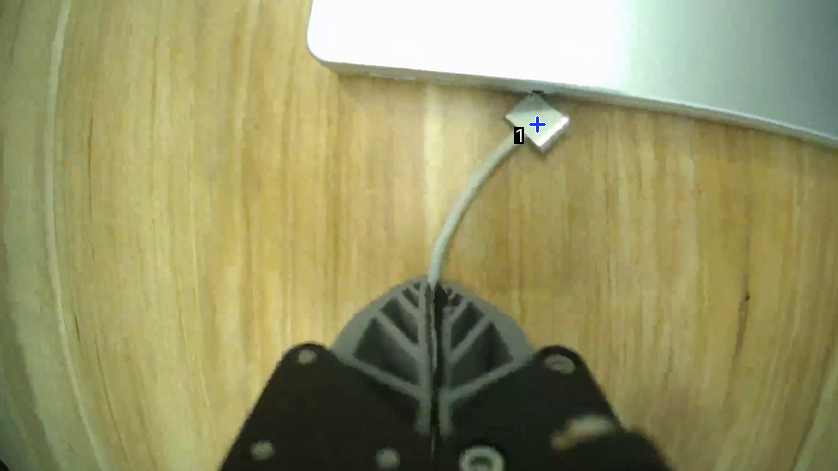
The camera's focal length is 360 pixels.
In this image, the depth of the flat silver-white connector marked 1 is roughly eleven centimetres.
